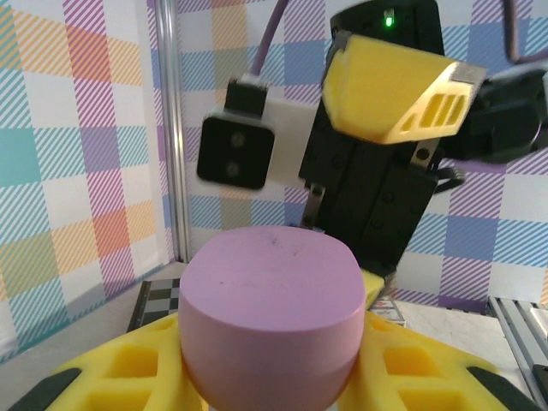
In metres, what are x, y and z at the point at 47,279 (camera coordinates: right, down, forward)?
(-0.392, 0.129, 0.589)

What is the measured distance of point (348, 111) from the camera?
95 millimetres

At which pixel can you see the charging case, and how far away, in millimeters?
(270, 317), 58 millimeters

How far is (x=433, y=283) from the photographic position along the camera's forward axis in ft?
2.335

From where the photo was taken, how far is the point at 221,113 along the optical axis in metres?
0.185

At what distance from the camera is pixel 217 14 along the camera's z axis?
761 mm

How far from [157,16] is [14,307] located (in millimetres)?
672

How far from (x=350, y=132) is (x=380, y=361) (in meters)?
0.061

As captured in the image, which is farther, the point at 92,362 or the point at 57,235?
the point at 57,235

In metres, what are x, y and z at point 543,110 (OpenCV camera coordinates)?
(0.185, -0.065, 0.224)

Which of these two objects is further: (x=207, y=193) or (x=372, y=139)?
(x=207, y=193)

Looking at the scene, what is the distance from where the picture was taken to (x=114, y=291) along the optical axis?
0.734m

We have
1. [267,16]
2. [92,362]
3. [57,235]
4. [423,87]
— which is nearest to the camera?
[92,362]

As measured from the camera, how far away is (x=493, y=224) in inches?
25.49

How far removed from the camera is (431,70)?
9.6 centimetres

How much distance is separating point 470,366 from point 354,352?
0.068 ft

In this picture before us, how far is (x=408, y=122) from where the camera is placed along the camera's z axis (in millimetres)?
96

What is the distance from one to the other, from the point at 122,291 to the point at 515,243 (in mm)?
822
